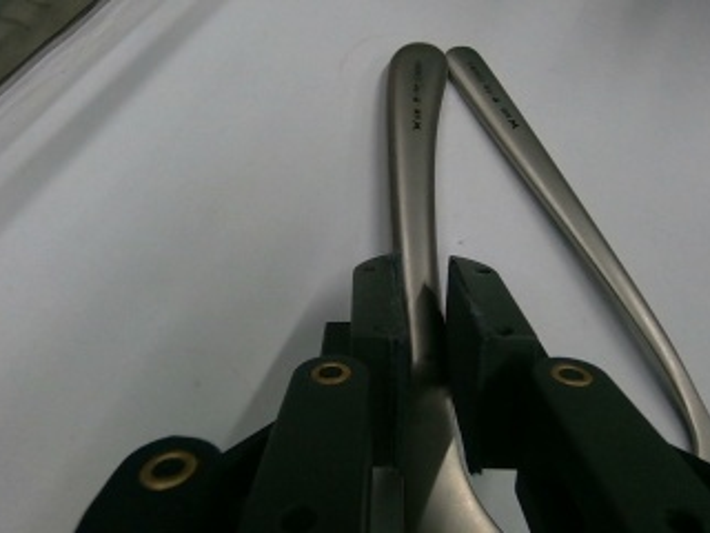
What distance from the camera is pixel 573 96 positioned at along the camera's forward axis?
0.500 feet

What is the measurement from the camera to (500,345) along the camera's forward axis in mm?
71

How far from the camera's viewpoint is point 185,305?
117 millimetres

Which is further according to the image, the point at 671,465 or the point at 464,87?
the point at 464,87

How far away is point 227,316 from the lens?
0.381 ft

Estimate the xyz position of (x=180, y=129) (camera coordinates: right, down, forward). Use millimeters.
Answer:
(-49, -39, 139)

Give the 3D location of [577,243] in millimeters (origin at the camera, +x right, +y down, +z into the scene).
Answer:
(60, -6, 127)

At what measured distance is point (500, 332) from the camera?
2.91 inches

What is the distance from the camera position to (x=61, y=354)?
0.11m

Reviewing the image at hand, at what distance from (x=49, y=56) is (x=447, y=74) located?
0.394ft

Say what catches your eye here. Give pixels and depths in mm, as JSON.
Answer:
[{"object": "metal spoon", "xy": [413, 145], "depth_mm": 131}, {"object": "metal fork", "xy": [577, 212], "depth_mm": 131}]

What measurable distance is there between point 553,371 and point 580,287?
2.52 inches

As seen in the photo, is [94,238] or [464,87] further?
[464,87]

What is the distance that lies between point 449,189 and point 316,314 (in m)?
0.05

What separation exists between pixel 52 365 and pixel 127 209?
0.136 ft

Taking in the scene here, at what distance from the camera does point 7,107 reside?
13.9 cm

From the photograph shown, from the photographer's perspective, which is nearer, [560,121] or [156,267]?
[156,267]

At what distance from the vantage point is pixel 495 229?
12.9cm
